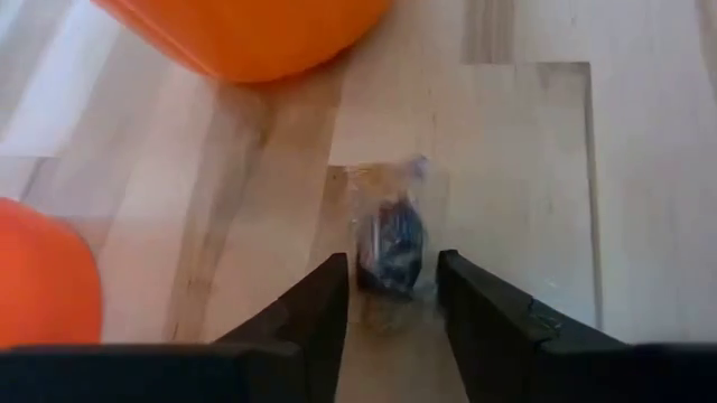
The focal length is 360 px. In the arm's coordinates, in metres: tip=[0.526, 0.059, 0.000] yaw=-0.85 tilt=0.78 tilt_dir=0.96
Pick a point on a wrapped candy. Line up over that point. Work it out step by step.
Wrapped candy: at (385, 279)
Going straight down, the gripper lands at: (395, 268)
Offset right in the picture ≈ -0.002 m
Offset up in the picture ≈ -0.004 m
Picture right, in the arm's axes = (cos(yaw), sin(yaw)) = (cos(-0.85), sin(-0.85)) = (0.660, -0.751)
Picture up, in the arm's axes = (-sin(yaw), cos(yaw)) = (0.751, 0.660)
Move = offset right × picture right + offset up × picture up = -0.002 × (0.660, -0.751) + (-0.004) × (0.751, 0.660) = (-0.004, -0.001) m
Goal = tip + move = (0.526, 0.059) + (-0.004, -0.001) = (0.522, 0.058) m
Length of the move = √((-0.004)² + (-0.001)²) = 0.004 m
Lined up before moving (within 0.02 m)? 0.004 < 0.02, so yes
